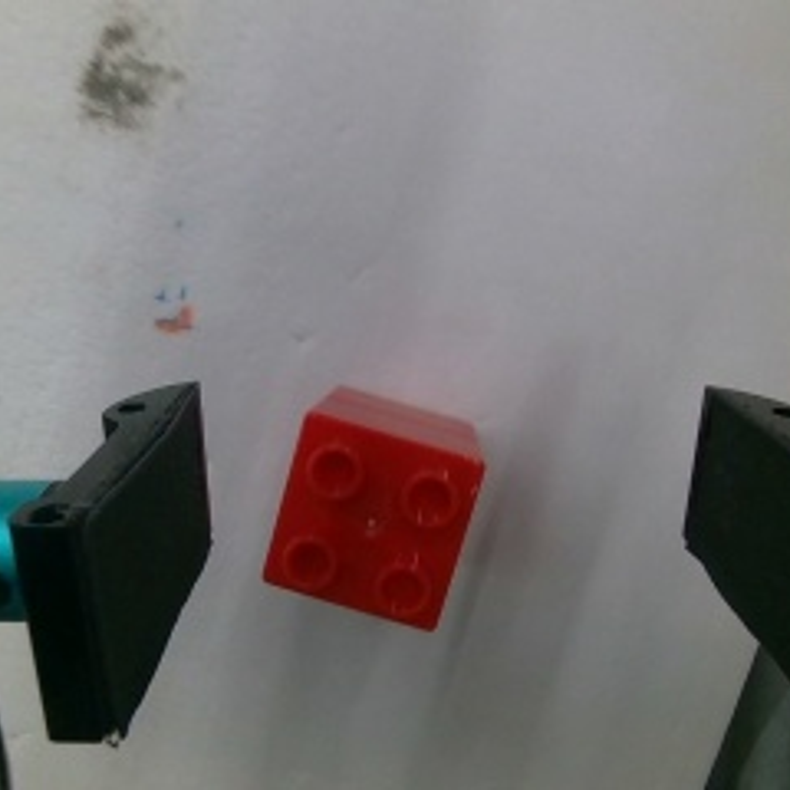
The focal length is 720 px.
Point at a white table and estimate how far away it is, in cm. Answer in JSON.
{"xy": [505, 199], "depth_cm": 14.6}
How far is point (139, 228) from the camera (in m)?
0.15
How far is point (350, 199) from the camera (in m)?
0.15
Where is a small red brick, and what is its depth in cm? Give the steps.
Position in the image: (376, 505)
Opposite edges: (289, 480), (466, 532)
Size in the image = sqrt((466 - 289)^2 + (532 - 480)^2) = 184 px
Real size: about 3.0 cm
Depth = focal length * real size / size in the image = 720 * 3.0 / 184 = 11.7 cm
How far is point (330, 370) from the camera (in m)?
0.15
